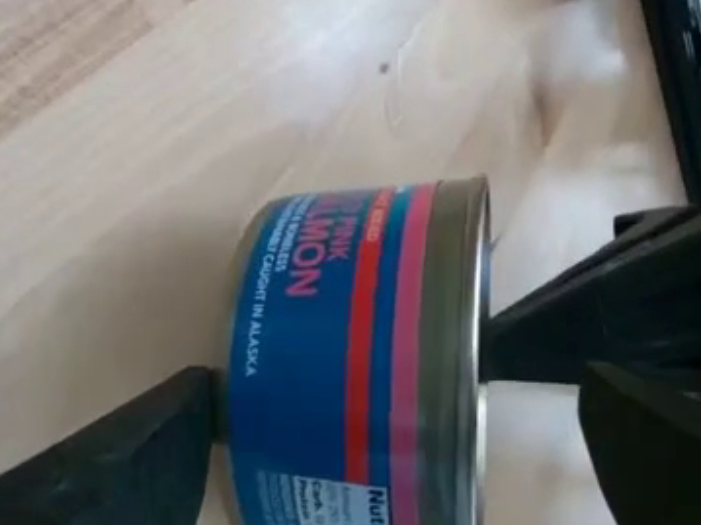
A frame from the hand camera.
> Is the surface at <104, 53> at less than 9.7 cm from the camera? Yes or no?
no
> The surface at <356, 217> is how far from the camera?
about 11.6 cm
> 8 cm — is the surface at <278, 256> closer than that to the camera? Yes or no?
no
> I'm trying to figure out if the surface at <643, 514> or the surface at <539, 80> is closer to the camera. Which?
the surface at <643, 514>
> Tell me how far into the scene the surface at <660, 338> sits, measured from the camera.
about 16.6 cm
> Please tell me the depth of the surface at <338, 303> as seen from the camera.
about 10.4 cm
